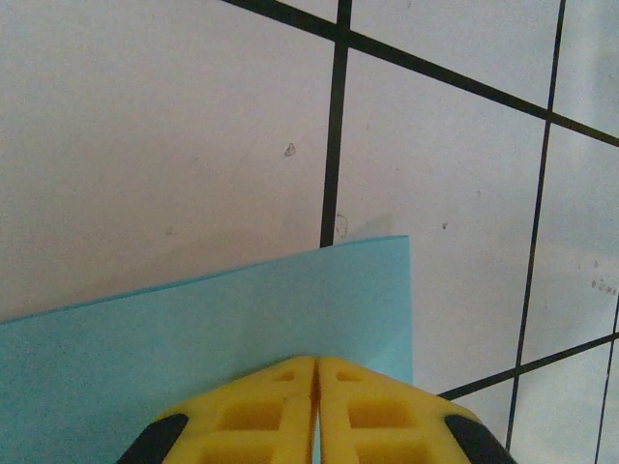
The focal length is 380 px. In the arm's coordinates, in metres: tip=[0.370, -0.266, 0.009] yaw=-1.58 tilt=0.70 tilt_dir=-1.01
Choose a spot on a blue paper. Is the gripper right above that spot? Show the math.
Blue paper: at (91, 369)
Where the gripper would land: (312, 372)
Offset right in the image ≈ -0.047 m
Offset up in the image ≈ 0.013 m
Image right, in the arm's axes = (cos(yaw), sin(yaw)) = (cos(-1.58), sin(-1.58)) = (-0.009, -1.000)
Image up, in the arm's axes = (-sin(yaw), cos(yaw)) = (1.000, -0.009)
Move = offset right · image right + offset up · image up = -0.047 · (-0.009, -1.000) + 0.013 · (1.000, -0.009) = (0.013, 0.047) m
Goal = tip + move = (0.370, -0.266) + (0.013, 0.047) = (0.383, -0.219) m
Distance to move = √(0.013² + 0.047²) = 0.049 m
Lined up (within 0.02 m)? 0.049 ≥ 0.02, so no
